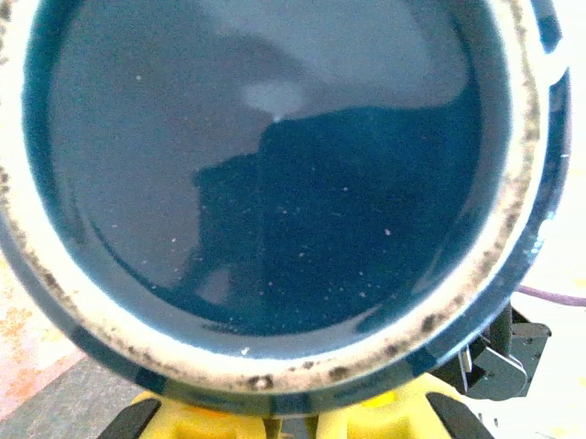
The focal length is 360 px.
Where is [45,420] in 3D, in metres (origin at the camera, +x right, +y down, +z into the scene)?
(-0.407, 0.334, 0.597)

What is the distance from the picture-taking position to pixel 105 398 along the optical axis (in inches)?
25.68

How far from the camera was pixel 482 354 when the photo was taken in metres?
0.238

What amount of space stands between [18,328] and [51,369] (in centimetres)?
12.9

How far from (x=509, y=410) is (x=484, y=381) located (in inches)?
24.76

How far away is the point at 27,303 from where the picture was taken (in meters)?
0.590

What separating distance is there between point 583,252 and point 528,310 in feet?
0.584

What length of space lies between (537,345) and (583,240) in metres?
0.509

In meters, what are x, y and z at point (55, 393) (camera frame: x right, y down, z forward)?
(-0.422, 0.314, 0.646)

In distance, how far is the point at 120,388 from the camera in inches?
26.61

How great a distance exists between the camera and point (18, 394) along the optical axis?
0.616m

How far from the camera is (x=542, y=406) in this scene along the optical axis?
2.271ft

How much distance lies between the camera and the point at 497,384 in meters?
0.248

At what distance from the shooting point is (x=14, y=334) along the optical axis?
0.582m

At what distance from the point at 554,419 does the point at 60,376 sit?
952 millimetres

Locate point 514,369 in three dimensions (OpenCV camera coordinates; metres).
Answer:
(0.155, 0.102, 0.245)

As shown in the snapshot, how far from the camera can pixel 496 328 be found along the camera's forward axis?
9.87 inches
